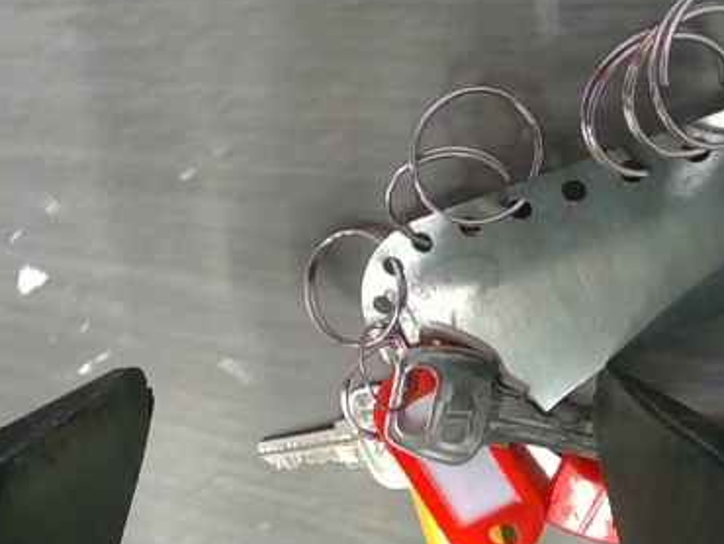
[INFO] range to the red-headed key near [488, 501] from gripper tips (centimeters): 3.7
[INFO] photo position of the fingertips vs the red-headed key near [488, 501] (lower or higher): higher
